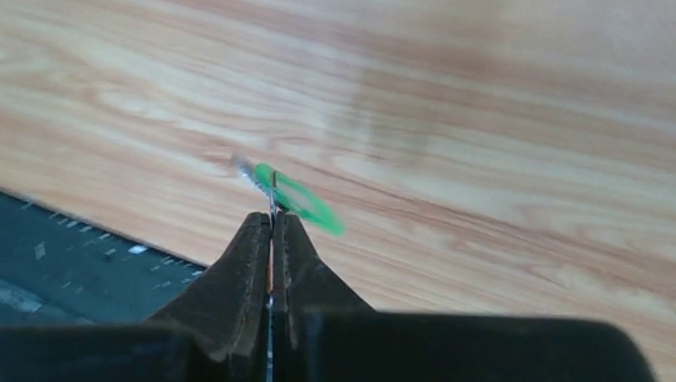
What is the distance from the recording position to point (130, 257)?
0.916 ft

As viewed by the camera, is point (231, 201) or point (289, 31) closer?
point (289, 31)

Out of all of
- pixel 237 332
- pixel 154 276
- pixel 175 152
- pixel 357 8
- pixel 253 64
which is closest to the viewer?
pixel 237 332

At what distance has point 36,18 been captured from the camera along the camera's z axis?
0.772ft

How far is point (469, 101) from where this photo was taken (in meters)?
0.200

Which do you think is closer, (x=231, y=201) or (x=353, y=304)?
(x=353, y=304)

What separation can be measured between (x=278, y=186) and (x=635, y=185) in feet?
0.435

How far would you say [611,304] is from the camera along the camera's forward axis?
8.60 inches

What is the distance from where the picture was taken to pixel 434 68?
19.8 cm

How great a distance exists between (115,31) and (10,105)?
8.3cm

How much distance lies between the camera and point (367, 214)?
0.757 ft

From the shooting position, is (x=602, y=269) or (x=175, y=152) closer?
(x=602, y=269)

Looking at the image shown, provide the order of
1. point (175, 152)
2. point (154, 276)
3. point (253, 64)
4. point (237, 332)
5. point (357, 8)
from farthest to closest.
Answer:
point (154, 276), point (175, 152), point (253, 64), point (357, 8), point (237, 332)

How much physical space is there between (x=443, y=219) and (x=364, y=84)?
0.202 feet

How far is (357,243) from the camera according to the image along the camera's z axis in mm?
238

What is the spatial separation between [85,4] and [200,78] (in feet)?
0.207

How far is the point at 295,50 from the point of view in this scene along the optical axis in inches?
8.23

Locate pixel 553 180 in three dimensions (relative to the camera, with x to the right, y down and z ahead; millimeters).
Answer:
(75, -4, 204)

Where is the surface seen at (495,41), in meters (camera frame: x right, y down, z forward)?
(0.053, -0.051, 0.189)

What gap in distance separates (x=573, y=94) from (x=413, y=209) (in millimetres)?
71

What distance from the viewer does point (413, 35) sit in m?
0.195

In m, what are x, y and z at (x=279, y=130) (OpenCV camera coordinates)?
(-0.025, -0.025, 0.226)

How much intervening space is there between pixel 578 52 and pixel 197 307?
0.510 ft
